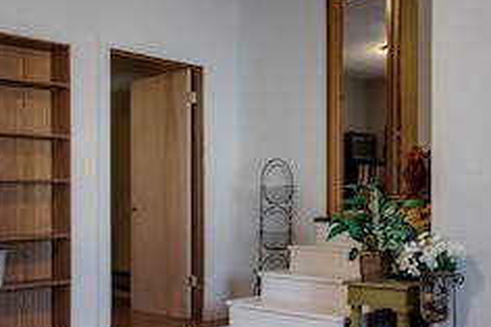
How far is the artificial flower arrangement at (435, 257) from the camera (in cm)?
329.1
